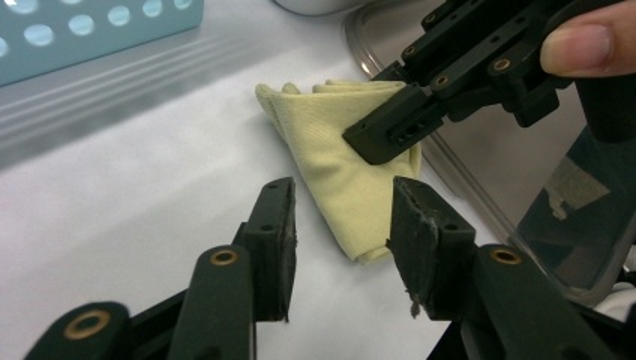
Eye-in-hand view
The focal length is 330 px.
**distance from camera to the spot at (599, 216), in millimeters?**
226 millimeters

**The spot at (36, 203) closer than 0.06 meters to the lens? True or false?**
false

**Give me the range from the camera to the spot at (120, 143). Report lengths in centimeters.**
13.8 centimeters

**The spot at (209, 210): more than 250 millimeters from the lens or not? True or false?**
false

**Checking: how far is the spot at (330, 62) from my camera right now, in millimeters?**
202 millimeters

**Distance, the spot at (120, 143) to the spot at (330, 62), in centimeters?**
12.6 centimeters

